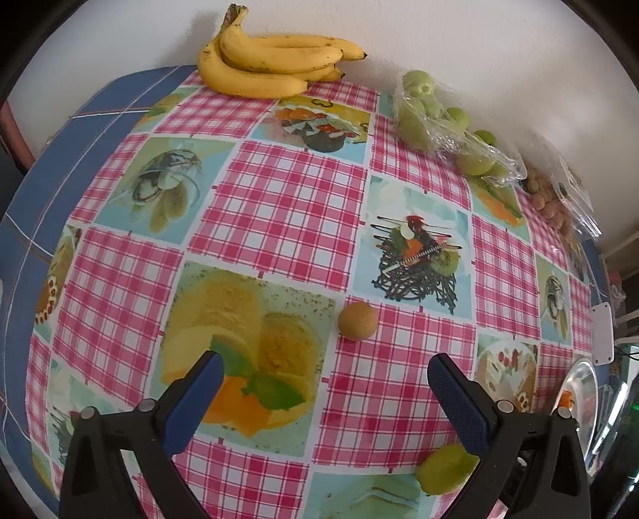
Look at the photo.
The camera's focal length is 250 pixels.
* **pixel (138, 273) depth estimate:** 15.1 cm.
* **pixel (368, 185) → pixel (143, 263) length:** 20.5 cm.
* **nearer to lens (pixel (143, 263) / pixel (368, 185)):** Pixel (143, 263).
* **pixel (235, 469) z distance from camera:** 12.2 cm.
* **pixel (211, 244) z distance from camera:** 16.9 cm.
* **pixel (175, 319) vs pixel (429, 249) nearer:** Pixel (175, 319).
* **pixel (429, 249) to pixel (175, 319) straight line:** 21.3 cm.
